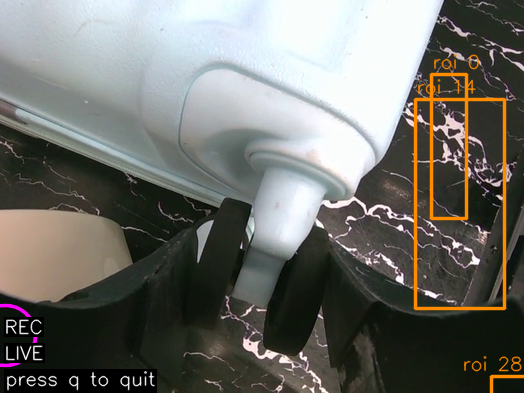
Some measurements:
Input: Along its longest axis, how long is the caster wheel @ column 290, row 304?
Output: 1.9 inches
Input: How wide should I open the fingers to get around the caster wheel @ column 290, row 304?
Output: 0.7 inches
